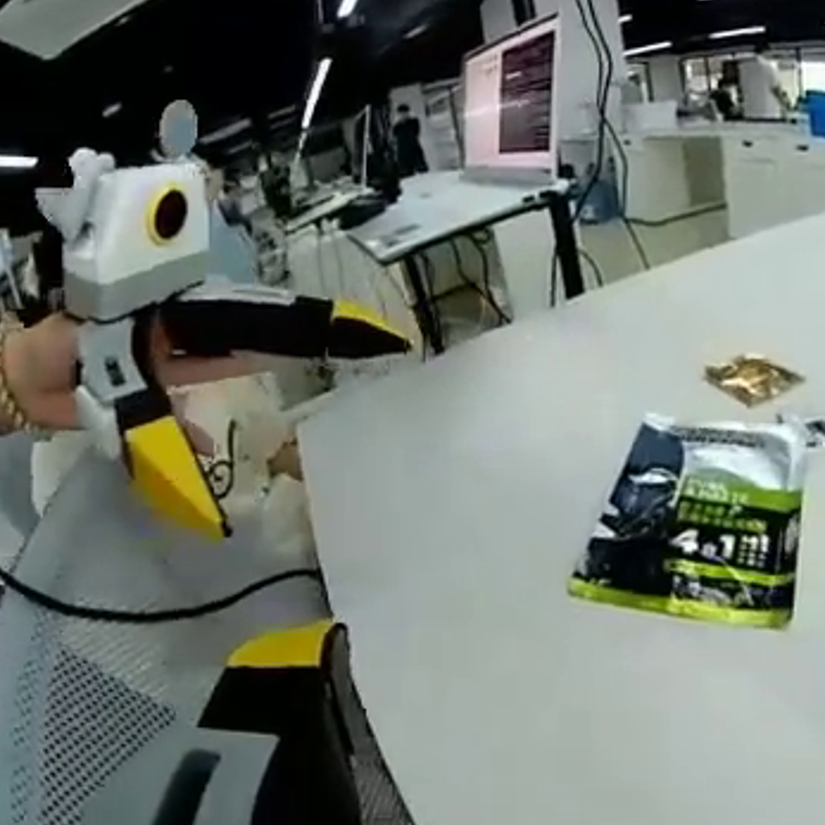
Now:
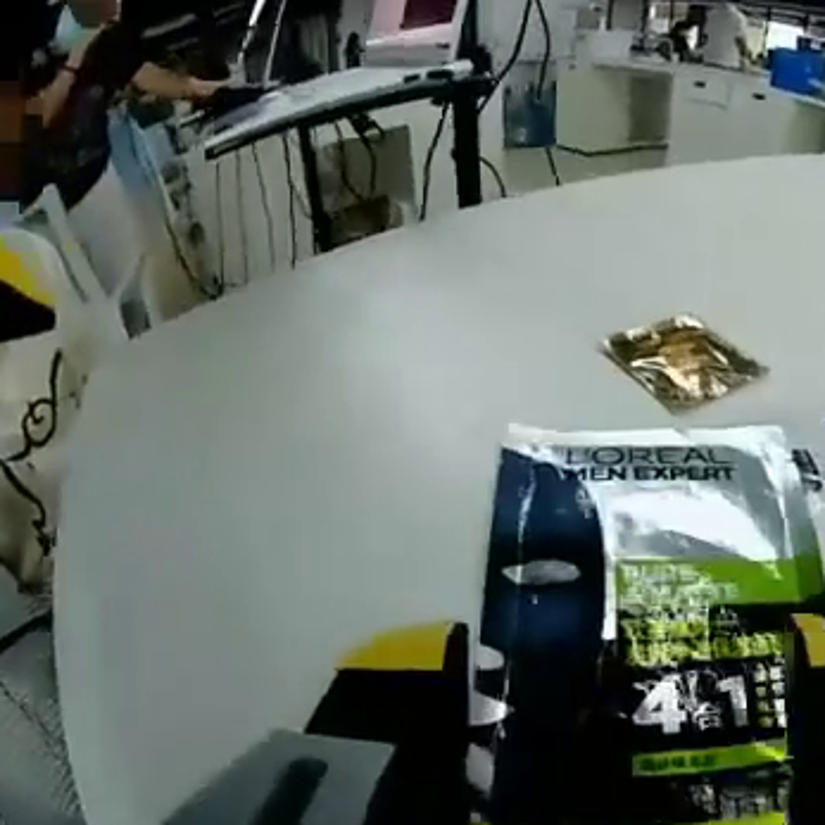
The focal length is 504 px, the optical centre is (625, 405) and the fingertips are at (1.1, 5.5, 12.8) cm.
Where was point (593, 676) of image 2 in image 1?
[657, 522]
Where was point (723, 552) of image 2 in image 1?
[746, 480]
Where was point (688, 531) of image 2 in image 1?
[729, 468]
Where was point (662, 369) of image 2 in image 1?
[739, 384]
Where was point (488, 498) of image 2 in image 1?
[629, 446]
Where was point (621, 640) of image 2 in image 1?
[677, 509]
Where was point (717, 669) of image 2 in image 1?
[722, 531]
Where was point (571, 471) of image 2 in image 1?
[677, 436]
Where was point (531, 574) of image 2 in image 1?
[643, 478]
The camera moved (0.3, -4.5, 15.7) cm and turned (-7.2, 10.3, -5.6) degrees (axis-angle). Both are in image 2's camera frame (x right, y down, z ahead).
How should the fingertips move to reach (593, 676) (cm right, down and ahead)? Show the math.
In image 1: (657, 522)
Lens distortion: too large to triangulate
Depth by eye ≈ 13.3 cm
Right of the camera ≈ -1.0 cm
Down from the camera ≈ 8.0 cm
Offset = (right, down, depth) − fingertips = (-1.0, 8.0, 13.3) − (1.1, 5.5, 12.8) = (-2.1, 2.5, 0.5) cm
Between the fingers? no
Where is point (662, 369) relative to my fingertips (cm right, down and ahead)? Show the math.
In image 1: (739, 384)
Lens distortion: too large to triangulate
Depth by eye ≈ 24.9 cm
Right of the camera = (x − centre x) × depth ÷ focal length = (662 − 625) × 24.9 ÷ 504 = 1.8 cm
Down from the camera = (y − centre y) × depth ÷ focal length = (369 − 405) × 24.9 ÷ 504 = -1.8 cm
Offset = (right, down, depth) − fingertips = (1.8, -1.8, 24.9) − (1.1, 5.5, 12.8) = (0.7, -7.3, 12.1) cm
Between the fingers? no
